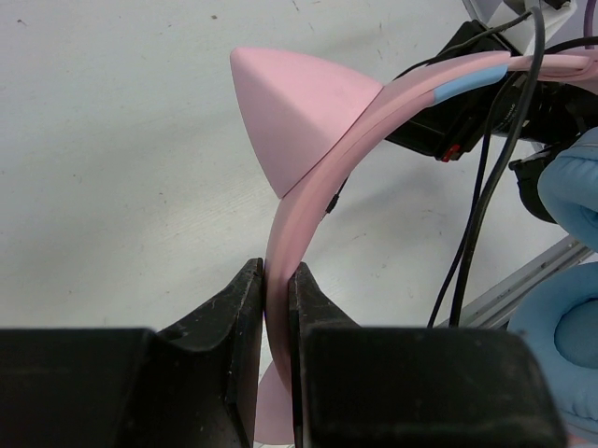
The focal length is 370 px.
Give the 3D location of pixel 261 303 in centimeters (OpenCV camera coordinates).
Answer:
(-1.1, 2.6, 12.6)

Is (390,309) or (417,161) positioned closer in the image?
(390,309)

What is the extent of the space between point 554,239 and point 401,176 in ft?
0.927

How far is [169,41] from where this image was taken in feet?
1.403

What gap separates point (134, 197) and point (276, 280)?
327mm

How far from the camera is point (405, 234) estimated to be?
48.8 cm

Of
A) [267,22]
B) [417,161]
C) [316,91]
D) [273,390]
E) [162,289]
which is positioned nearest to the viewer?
[316,91]

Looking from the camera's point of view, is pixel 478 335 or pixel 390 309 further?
pixel 390 309

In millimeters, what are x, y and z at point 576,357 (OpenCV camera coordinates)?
(122, 56, 156)

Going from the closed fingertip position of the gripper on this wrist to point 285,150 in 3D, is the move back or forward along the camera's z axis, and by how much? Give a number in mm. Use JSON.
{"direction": "back", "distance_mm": 36}

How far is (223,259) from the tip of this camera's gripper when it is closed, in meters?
0.278

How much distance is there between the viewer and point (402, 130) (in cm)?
33.0

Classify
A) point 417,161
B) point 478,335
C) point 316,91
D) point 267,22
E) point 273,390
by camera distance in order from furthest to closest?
1. point 417,161
2. point 267,22
3. point 273,390
4. point 316,91
5. point 478,335

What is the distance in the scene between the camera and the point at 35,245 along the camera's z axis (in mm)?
366

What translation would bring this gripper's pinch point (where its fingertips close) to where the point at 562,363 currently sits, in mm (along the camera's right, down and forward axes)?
(122, 42, 7)

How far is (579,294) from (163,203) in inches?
14.52

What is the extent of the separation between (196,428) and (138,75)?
44.0cm

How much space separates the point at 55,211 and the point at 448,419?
0.430 meters

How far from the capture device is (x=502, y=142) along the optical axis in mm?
557

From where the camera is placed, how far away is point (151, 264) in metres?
0.395

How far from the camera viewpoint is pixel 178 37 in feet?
1.414

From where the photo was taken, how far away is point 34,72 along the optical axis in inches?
15.06

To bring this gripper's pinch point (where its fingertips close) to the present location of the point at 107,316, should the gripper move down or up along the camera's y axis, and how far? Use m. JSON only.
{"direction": "down", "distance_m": 0.076}

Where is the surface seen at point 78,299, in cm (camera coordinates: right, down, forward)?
(-21.7, 7.3, 37.1)

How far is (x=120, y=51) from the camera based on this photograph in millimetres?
410

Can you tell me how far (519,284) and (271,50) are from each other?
55.9 centimetres

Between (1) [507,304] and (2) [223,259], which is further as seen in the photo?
(1) [507,304]
